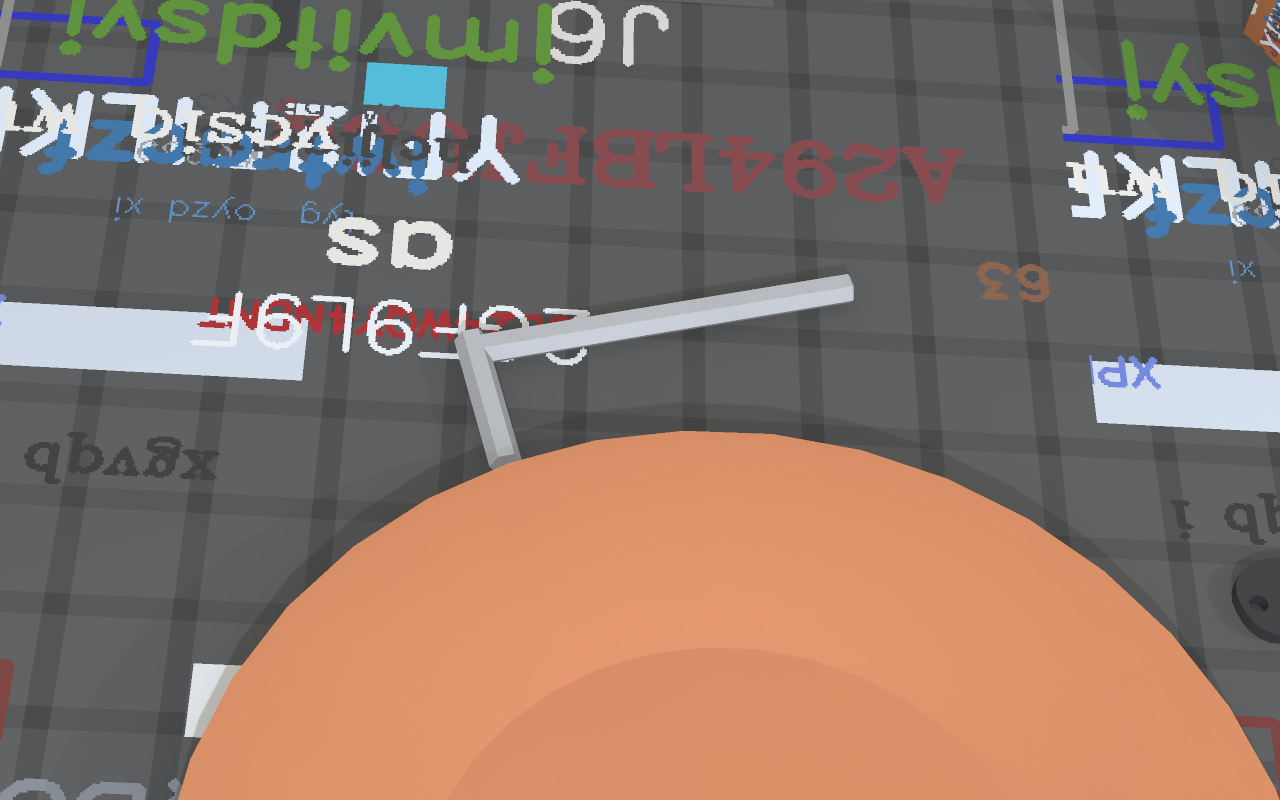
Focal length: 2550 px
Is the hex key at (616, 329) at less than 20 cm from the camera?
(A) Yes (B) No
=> B
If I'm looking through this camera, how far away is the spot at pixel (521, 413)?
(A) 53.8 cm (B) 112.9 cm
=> A
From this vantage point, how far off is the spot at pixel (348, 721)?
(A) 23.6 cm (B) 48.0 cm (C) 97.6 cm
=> B
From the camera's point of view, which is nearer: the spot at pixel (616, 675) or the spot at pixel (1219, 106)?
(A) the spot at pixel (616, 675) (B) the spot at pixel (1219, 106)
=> A
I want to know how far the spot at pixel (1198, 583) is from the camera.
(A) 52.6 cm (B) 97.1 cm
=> A
